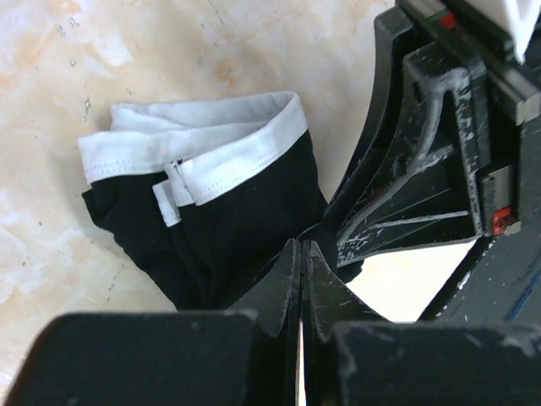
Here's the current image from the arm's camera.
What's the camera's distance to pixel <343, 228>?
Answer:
7.1 inches
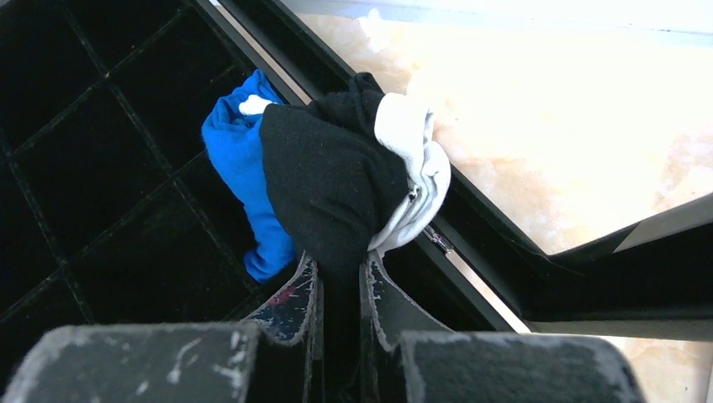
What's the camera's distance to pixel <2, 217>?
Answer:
8.4 inches
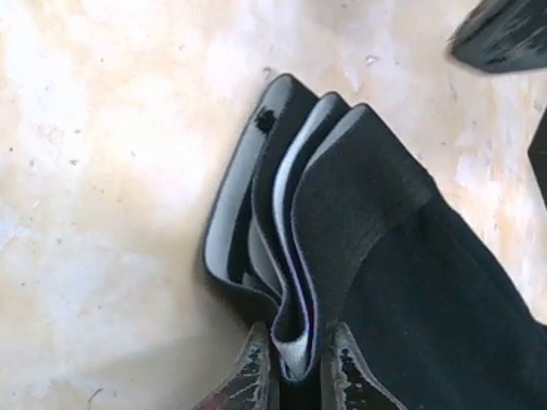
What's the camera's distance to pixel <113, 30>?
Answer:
5.2 inches
